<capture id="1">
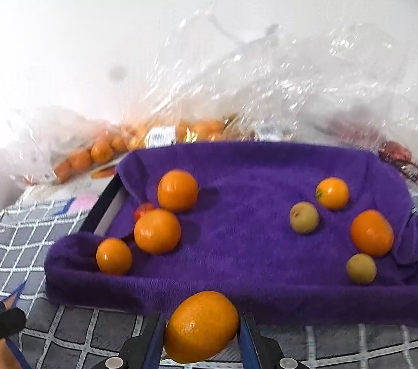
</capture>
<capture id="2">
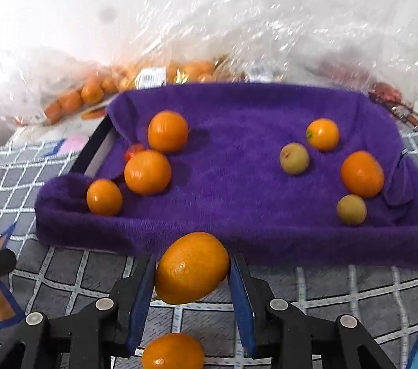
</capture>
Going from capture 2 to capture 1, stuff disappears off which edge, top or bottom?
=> bottom
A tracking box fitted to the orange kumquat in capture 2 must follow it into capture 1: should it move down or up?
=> down
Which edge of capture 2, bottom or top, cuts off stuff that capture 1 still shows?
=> top
